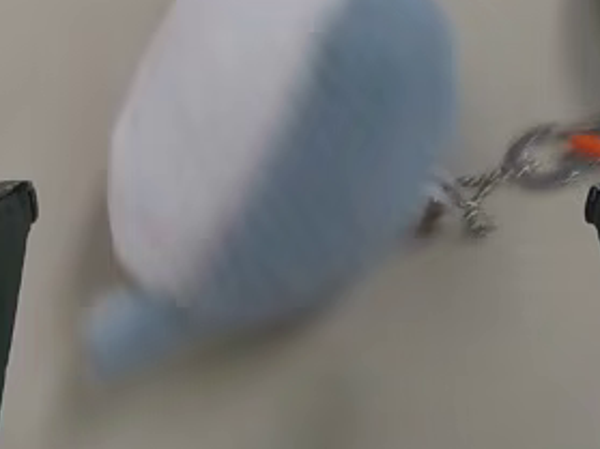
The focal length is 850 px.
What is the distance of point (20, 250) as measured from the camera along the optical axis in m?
0.101

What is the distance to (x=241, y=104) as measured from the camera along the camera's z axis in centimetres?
15.7

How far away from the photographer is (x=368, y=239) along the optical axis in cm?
17.1

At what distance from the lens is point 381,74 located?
0.532 ft

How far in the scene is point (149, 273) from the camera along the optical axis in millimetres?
167

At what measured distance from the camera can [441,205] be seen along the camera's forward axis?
19.2 centimetres

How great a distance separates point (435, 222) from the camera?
0.627ft
